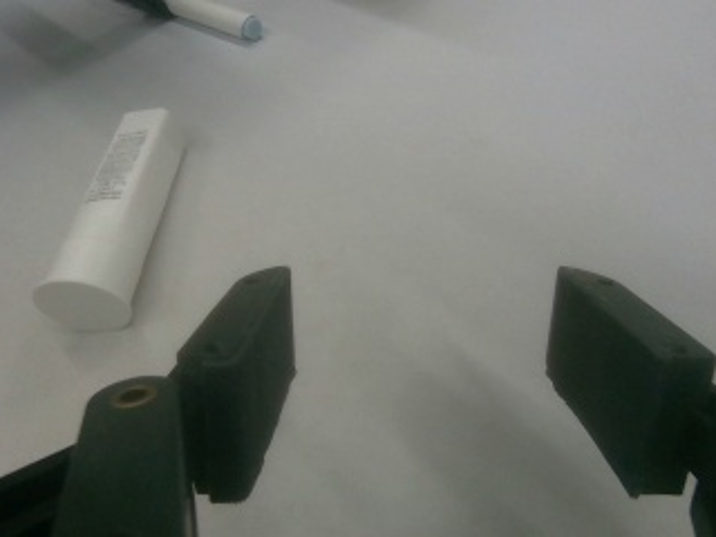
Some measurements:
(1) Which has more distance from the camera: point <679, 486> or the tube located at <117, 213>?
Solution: Between the tube located at <117, 213> and point <679, 486>, the greater distance from the camera belongs to the tube located at <117, 213>.
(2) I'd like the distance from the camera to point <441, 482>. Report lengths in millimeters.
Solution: Relative to the camera, point <441, 482> sits at a depth of 118 millimeters.
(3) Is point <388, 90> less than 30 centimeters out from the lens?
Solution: yes
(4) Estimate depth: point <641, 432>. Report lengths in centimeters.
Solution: The estimated depth of point <641, 432> from the camera is 6.8 centimeters.
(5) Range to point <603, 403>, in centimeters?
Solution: The camera is separated from point <603, 403> by 7.8 centimeters.
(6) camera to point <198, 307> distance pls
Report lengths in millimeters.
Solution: From the viewpoint of this photo, point <198, 307> is 160 millimeters away.
